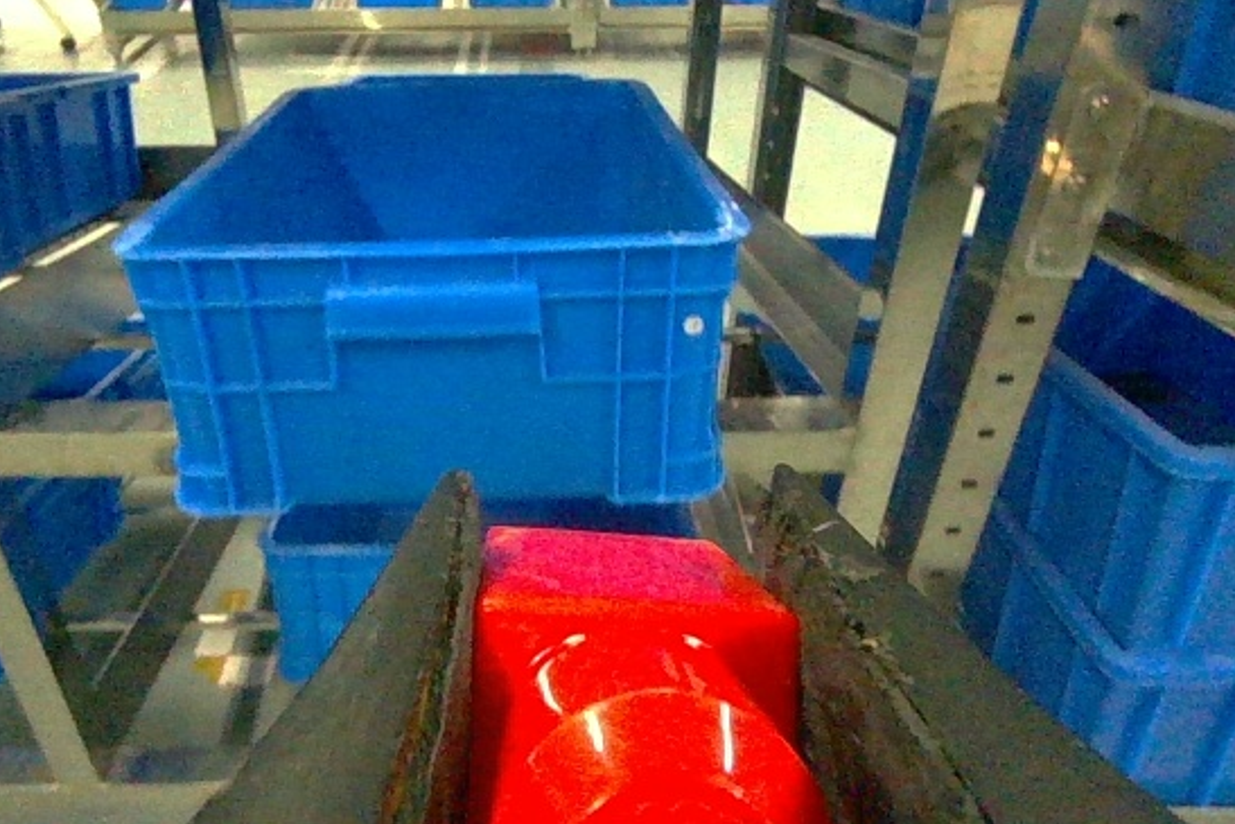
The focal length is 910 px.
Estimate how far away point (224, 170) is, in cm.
60.4
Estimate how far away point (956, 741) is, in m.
0.062
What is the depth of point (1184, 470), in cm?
58.3
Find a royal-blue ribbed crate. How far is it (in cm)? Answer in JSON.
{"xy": [441, 290], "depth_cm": 44.7}
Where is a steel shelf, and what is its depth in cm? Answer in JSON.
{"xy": [935, 199], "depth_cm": 53.2}
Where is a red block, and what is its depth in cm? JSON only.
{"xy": [628, 685], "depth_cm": 7.4}
